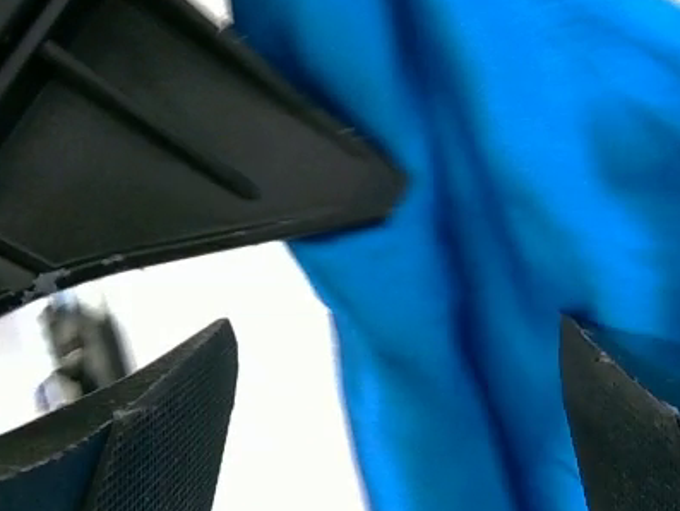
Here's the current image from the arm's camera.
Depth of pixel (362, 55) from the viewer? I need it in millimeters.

150 mm.

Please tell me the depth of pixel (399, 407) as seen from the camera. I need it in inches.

Close to 6.8 in.

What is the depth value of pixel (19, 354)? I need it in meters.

It's roughly 0.455 m from the lens.

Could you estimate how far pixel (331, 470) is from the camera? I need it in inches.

Close to 9.4 in.

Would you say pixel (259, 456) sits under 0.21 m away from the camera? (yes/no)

No

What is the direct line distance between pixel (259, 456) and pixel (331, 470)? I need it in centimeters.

Roughly 4.6 cm in a straight line.

